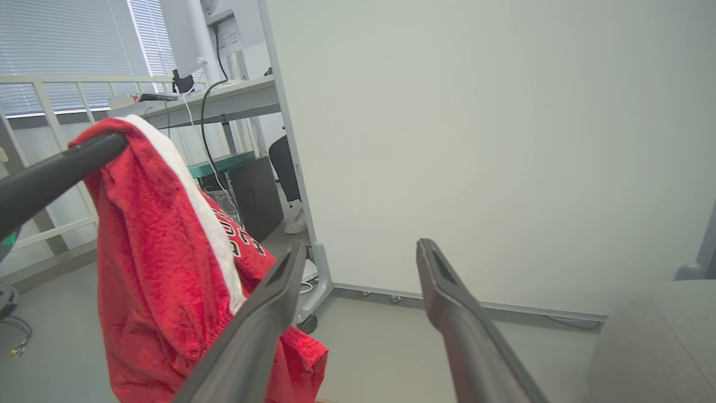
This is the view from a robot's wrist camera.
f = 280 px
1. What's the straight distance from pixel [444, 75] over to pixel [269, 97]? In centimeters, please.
about 58.5 centimeters
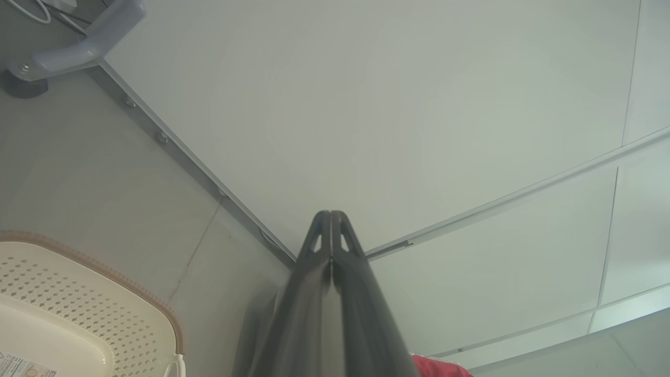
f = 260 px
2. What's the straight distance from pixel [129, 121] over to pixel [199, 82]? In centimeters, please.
about 23.5 centimeters
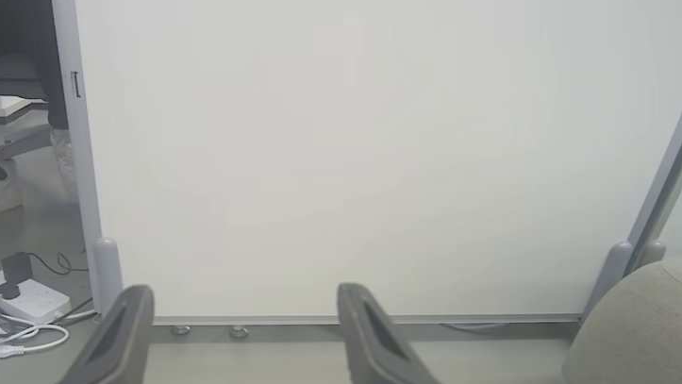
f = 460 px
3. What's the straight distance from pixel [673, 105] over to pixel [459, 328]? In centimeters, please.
about 53.9 centimeters
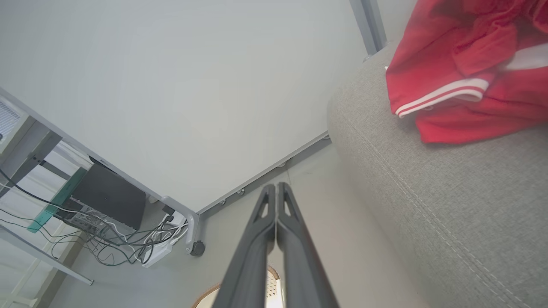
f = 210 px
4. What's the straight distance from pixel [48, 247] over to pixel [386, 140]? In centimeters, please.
about 291.5 centimeters
